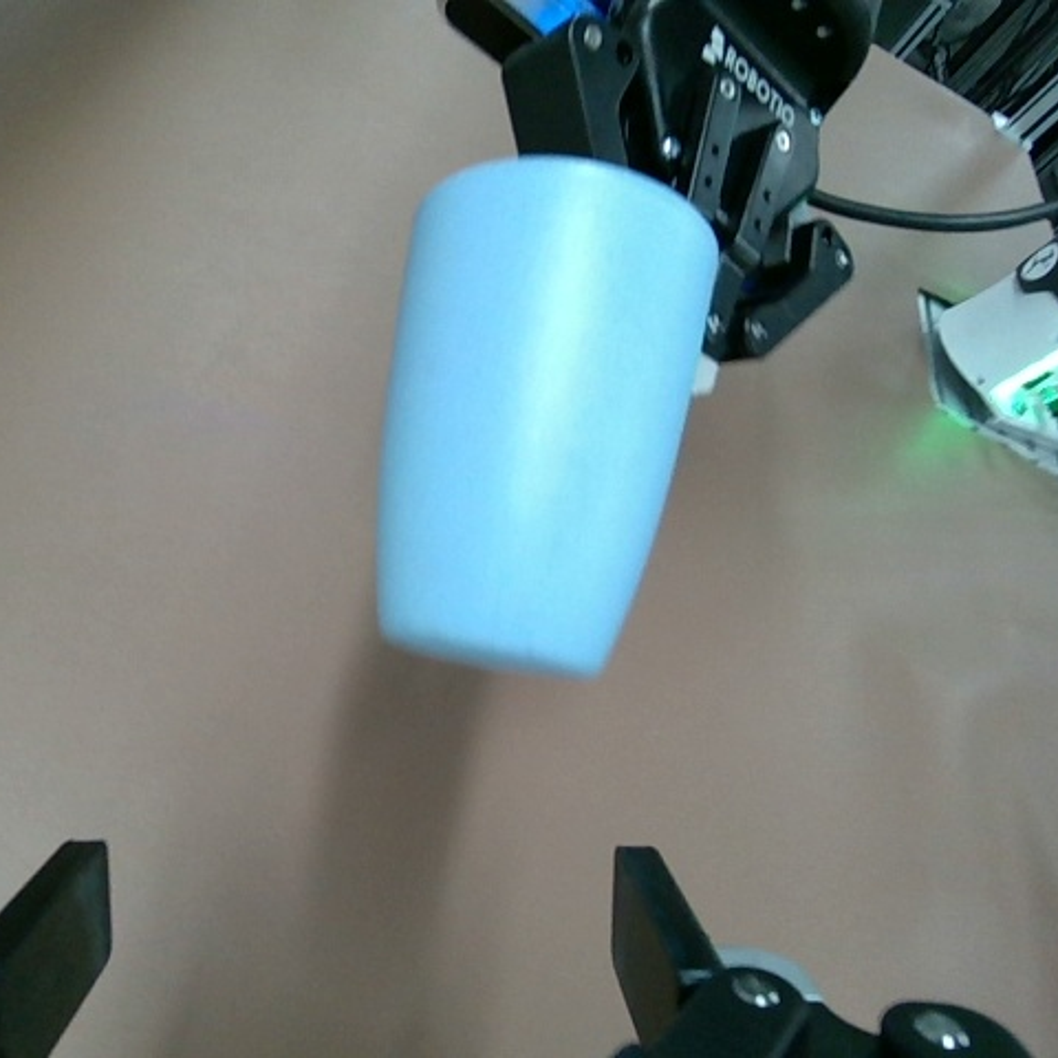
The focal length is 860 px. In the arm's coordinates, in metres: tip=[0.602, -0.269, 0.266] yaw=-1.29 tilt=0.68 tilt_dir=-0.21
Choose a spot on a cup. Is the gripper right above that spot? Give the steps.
Cup: at (534, 419)
Going straight down, the gripper lands at: (191, 945)
Gap right in the picture ≈ 0.021 m
Gap up in the picture ≈ 0.078 m
Picture right, in the arm's axes = (cos(yaw), sin(yaw)) = (cos(-1.29), sin(-1.29)) = (0.277, -0.961)
Picture up, in the arm's axes = (-sin(yaw), cos(yaw)) = (0.961, 0.277)
Move = gap right * picture right + gap up * picture up = 0.021 * (0.277, -0.961) + 0.078 * (0.961, 0.277) = (0.081, 0.001) m
New position = tip + move = (0.602, -0.269) + (0.081, 0.001) = (0.683, -0.268) m
Distance to move = sqrt(0.081^2 + 0.001^2) = 0.081 m
Lined up (within 0.02 m)? 0.081 >= 0.02, so no
